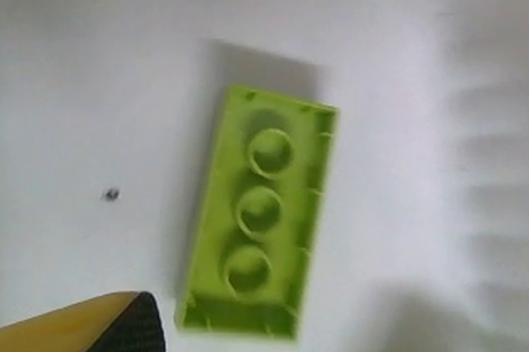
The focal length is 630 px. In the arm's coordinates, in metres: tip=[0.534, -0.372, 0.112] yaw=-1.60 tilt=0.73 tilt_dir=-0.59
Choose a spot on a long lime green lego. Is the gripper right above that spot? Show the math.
Long lime green lego: pixel (258, 211)
Spot straight below the gripper: (227, 263)
Offset right in the image ≈ 0.008 m
Offset up in the image ≈ 0.013 m
Image right, in the arm's axes = (cos(yaw), sin(yaw)) = (cos(-1.60), sin(-1.60)) = (-0.029, -1.000)
Image up, in the arm's axes = (-sin(yaw), cos(yaw)) = (1.000, -0.029)
Move = offset right × image right + offset up × image up = 0.008 × (-0.029, -1.000) + 0.013 × (1.000, -0.029) = (0.013, -0.008) m
New position = tip + move = (0.534, -0.372) + (0.013, -0.008) = (0.547, -0.380) m
Distance to move = √(0.013² + (-0.008)²) = 0.015 m
Lined up (within 0.02 m)? 0.015 < 0.02, so yes
